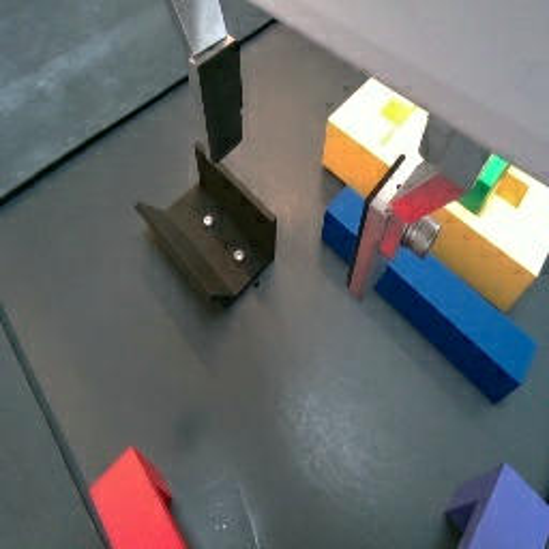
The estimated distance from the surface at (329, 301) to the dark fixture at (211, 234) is 13.7 cm.
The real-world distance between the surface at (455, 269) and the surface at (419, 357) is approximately 8.6 cm.
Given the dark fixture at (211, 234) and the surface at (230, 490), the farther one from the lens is the dark fixture at (211, 234).
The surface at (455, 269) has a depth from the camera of 34.0 cm.
